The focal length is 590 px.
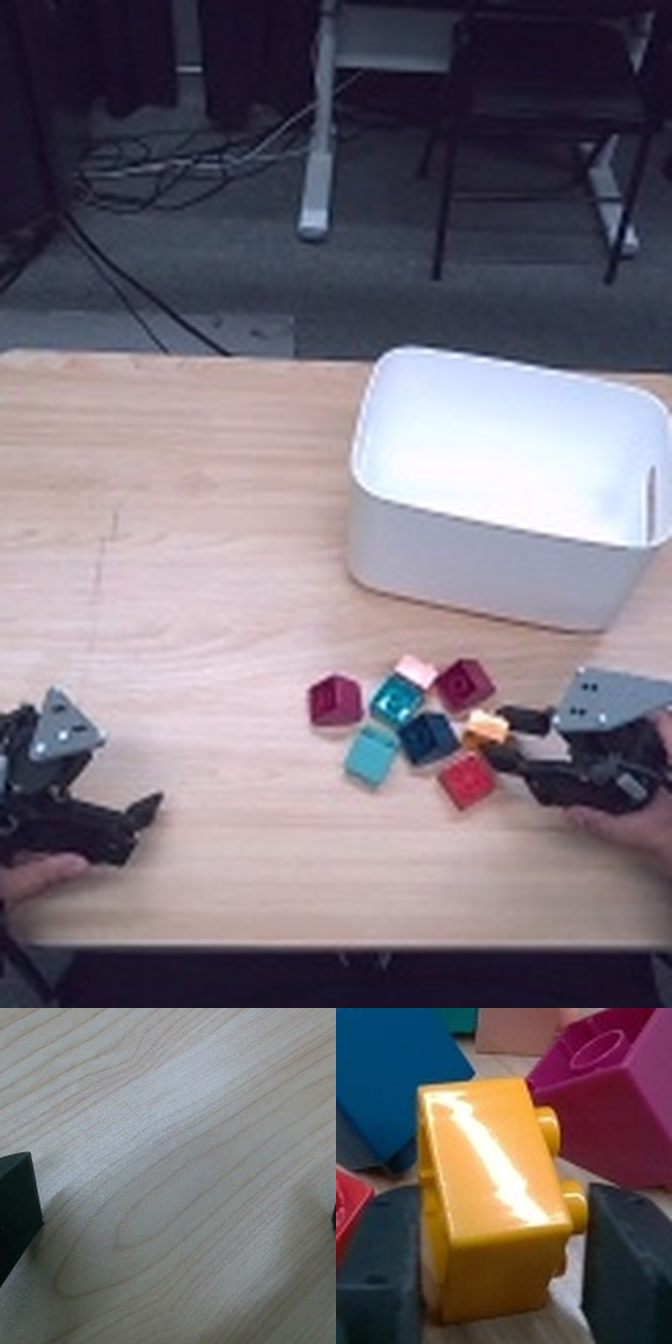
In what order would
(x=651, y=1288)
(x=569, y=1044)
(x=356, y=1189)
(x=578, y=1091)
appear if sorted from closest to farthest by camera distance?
1. (x=651, y=1288)
2. (x=356, y=1189)
3. (x=578, y=1091)
4. (x=569, y=1044)

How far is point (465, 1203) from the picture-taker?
81mm

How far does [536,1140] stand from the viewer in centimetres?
8.8

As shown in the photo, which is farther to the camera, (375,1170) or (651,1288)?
(375,1170)

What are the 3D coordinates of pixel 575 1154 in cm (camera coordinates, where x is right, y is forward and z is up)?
(1.5, 13.2, 0.5)

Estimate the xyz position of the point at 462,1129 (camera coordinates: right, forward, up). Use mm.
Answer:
(-6, 87, 7)

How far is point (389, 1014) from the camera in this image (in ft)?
0.390

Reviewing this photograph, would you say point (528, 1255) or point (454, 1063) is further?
point (454, 1063)

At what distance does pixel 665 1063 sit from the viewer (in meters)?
0.117

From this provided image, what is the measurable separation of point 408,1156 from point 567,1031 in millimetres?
51

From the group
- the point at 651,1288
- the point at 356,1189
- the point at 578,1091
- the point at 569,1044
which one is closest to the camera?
the point at 651,1288

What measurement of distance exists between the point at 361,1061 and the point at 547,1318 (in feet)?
0.200

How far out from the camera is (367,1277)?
0.068 metres

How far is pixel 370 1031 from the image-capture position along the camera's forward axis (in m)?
0.115

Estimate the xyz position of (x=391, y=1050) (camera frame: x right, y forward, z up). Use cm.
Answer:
(-2.3, 11.8, 2.5)

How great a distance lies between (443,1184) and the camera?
8.2 cm

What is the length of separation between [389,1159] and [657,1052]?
56 mm

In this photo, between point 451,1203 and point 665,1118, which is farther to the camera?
point 665,1118

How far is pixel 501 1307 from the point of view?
0.109 meters

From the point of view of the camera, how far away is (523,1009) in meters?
0.141

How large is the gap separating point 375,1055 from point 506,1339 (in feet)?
0.197

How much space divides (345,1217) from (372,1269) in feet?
0.102
